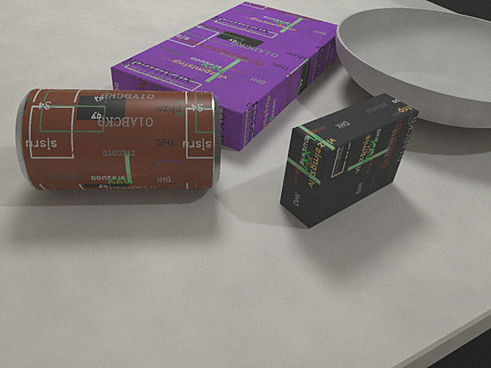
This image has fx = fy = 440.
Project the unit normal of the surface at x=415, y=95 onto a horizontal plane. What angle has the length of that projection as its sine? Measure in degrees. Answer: 80
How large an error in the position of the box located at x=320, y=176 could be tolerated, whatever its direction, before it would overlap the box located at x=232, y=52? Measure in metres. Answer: 0.06
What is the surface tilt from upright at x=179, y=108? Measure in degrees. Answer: 71
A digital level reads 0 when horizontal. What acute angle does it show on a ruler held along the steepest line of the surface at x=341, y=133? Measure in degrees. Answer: 0
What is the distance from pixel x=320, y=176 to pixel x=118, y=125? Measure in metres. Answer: 0.13
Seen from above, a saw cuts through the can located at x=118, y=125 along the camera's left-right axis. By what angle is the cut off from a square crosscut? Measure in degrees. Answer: 80
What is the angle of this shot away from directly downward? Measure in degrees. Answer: 51
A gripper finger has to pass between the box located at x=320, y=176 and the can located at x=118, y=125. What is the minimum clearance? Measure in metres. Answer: 0.04
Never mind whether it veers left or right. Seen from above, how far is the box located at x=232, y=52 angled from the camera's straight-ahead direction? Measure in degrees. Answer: 26
